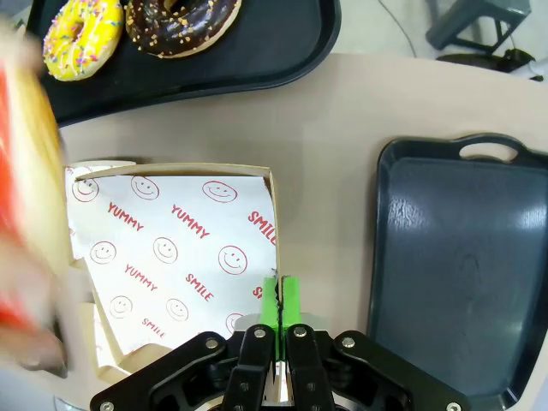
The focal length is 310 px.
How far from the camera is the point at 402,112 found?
1.046 ft

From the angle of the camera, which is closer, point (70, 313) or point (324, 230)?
point (324, 230)

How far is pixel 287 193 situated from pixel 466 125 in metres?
0.231

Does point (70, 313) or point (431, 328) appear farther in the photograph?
point (70, 313)

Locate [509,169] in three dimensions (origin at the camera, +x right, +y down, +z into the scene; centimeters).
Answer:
(29.0, -5.3, 30.3)

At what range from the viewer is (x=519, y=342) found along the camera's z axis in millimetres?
326

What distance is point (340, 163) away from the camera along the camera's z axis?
0.335 metres

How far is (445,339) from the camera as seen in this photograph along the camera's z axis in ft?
1.109

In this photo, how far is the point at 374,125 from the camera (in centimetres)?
32.5

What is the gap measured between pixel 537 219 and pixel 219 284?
0.403 m

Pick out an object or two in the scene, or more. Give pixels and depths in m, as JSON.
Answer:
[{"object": "box", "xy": [171, 256], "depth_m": 0.156}]

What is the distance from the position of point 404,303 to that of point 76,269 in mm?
457

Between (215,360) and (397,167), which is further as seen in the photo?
(397,167)

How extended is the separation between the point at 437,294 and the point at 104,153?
0.464m

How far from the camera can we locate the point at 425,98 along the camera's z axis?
313 mm

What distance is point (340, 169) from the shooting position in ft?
1.103

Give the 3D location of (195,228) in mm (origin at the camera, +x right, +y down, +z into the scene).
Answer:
(-38, 8, 148)

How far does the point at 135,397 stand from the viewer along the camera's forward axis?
0.068 metres
